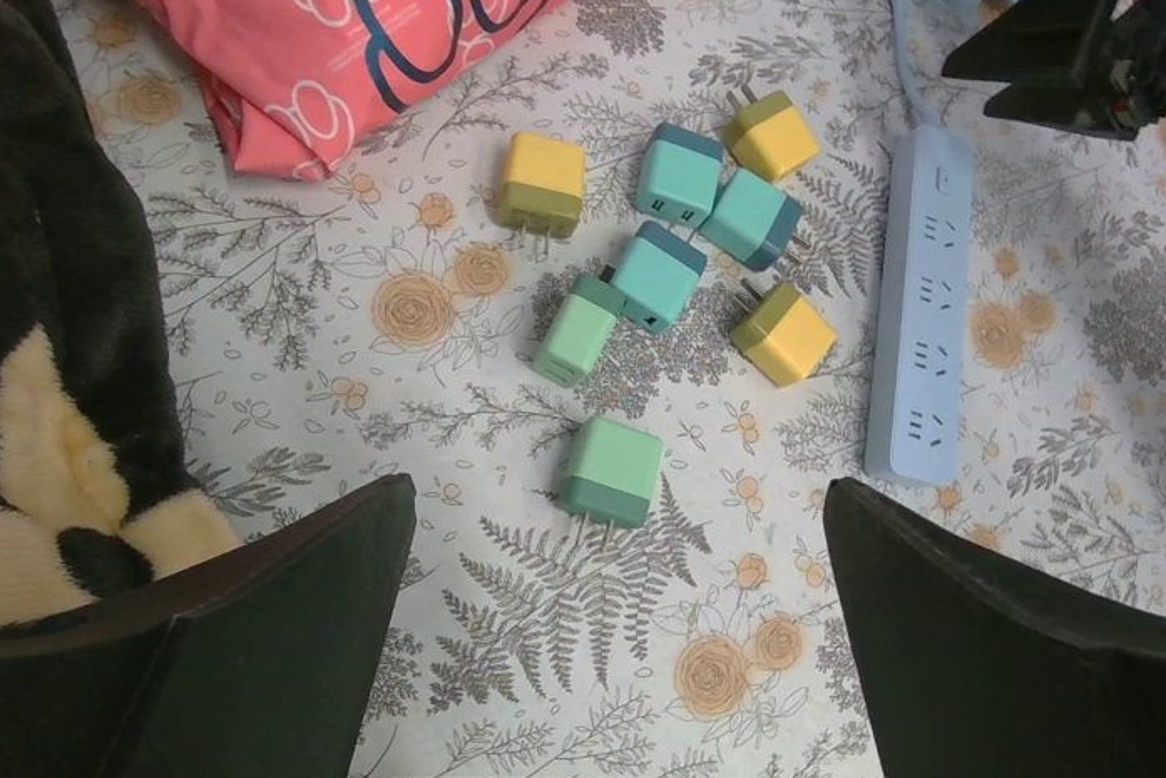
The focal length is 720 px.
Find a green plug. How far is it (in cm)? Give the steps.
Pixel: (613, 470)
Endpoints: (596, 518), (630, 427)
Size in pixels = sqrt((630 - 596)^2 + (518 - 427)^2) = 97 px
Actual size ≈ 4.7 cm
Depth = focal length * actual size / size in pixels = 720 * 4.7 / 97 = 34.9 cm
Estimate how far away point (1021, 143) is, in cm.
51.9
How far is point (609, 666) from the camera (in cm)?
34.8
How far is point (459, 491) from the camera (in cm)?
34.6
